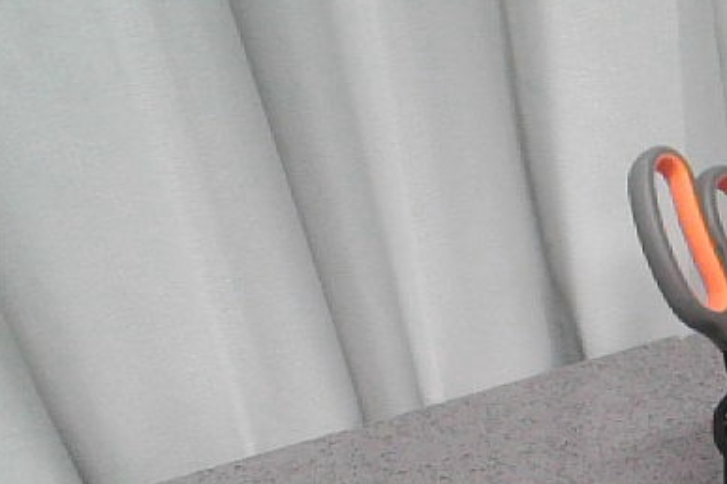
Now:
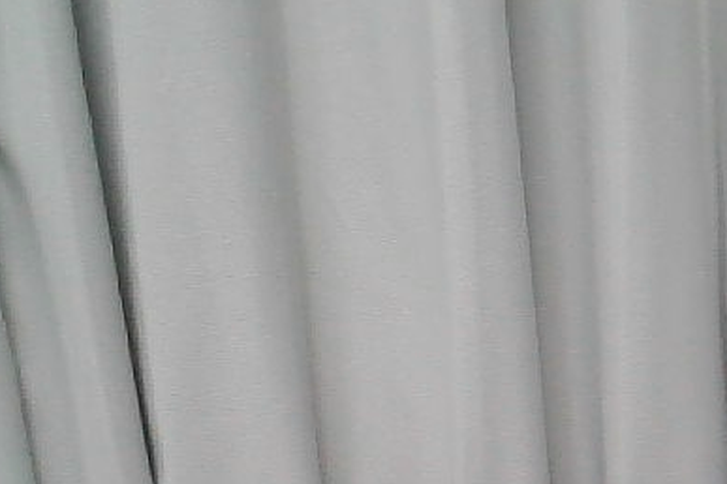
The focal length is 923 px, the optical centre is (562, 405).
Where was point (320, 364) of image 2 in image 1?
[5, 288]
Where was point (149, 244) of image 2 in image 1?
out of view
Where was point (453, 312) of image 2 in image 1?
[174, 208]
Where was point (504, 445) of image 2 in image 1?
[283, 351]
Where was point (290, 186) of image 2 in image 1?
out of view
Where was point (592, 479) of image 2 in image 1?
[397, 358]
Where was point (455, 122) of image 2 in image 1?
out of view
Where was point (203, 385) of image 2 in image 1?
out of view
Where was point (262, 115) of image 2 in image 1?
out of view
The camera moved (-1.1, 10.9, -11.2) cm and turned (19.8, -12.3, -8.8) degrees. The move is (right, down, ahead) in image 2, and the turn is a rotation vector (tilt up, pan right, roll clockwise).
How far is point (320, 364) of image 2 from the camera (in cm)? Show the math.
In image 1: (5, 288)
Lens distortion: small
Corrected for the turn = (5, 288) rotated by (-19.8, 12.3, 8.8) degrees = (245, 544)
Parallax in y = 544 − 364 = 180 px
Pixels from centre = 544 − 405 = 139 px
Depth = (focal length × move down − pixels from centre × move ahead) ÷ parallax = (923 × 10.9 − 139 × (-11.2)) ÷ 180 = (10060.7 − (-1556.8)) ÷ 180 = 11617.5 ÷ 180 = 64.5 cm
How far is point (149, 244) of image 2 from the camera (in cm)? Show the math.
In image 1: out of view, so can't triangulate
Depth by eye ≈ 57.2 cm
